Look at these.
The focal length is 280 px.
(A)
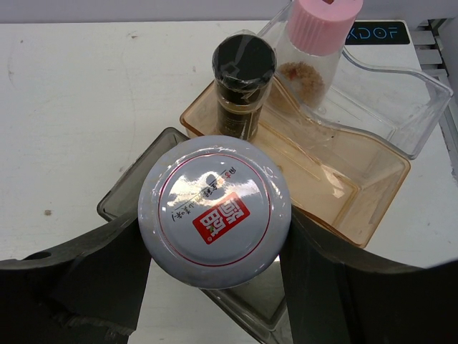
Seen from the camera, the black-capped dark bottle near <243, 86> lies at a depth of 17 centimetres.
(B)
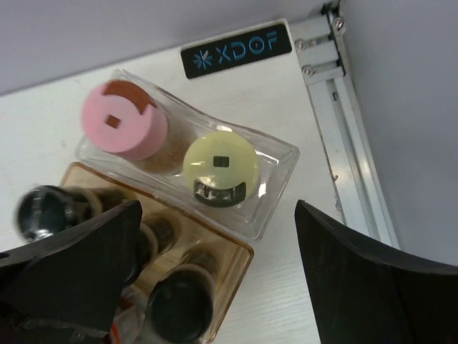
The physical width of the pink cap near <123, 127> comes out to 6 centimetres.
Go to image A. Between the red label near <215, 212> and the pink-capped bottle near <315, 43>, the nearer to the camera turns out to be the red label.
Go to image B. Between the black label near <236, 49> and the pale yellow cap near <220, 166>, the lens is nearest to the pale yellow cap.
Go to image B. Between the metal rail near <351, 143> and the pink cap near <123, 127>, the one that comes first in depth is the pink cap.
